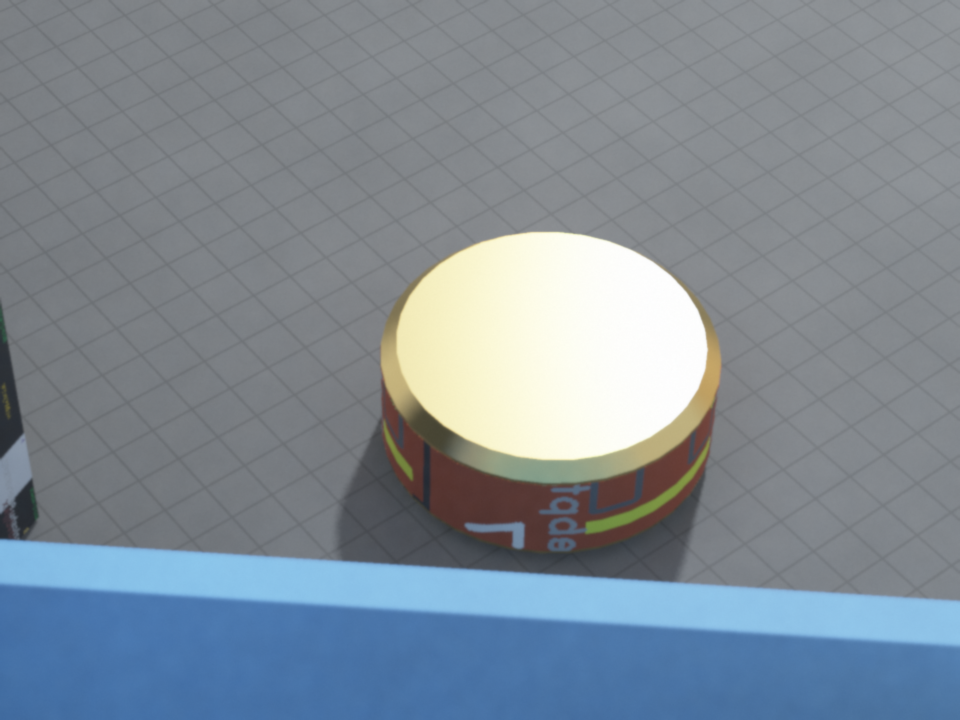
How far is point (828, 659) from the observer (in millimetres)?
401

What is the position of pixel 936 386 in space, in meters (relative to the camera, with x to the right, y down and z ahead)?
(0.121, 0.007, 0.663)

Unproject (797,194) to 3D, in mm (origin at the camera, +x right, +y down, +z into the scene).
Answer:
(90, -47, 712)

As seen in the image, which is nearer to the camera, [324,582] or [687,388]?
[324,582]

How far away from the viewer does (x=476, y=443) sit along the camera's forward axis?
60.1cm

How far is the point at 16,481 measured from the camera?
1.998 feet

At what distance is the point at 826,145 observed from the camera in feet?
2.382

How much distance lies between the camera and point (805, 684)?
15.99 inches

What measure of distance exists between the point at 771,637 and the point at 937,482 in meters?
0.253

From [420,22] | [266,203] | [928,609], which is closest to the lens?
[928,609]

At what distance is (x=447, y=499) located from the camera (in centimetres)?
61.5

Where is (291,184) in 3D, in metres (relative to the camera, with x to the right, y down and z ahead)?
(-0.053, -0.050, 0.711)

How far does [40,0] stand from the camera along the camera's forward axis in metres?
0.764

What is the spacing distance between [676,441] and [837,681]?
0.671 feet

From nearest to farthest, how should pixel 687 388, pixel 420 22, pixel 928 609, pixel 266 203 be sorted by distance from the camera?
pixel 928 609 → pixel 687 388 → pixel 266 203 → pixel 420 22

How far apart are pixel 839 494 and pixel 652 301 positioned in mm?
68

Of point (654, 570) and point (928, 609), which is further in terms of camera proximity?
point (654, 570)

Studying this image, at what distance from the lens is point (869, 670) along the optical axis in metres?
0.402

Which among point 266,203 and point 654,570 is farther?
point 266,203

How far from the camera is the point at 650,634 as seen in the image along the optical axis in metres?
0.399

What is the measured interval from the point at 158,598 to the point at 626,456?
0.715 ft

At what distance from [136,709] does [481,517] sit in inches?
7.81

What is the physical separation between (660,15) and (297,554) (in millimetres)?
232
